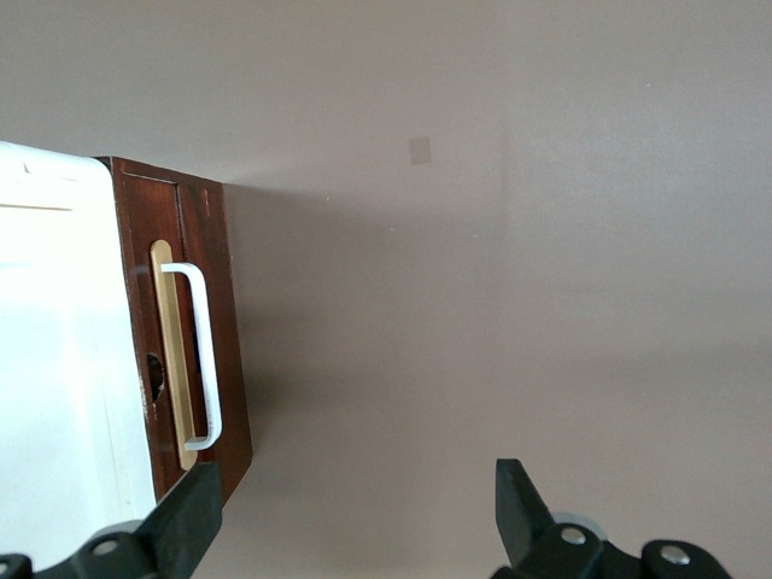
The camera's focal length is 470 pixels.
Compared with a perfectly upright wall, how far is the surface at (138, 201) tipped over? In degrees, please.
2°
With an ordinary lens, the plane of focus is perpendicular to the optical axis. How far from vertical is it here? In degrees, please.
82°
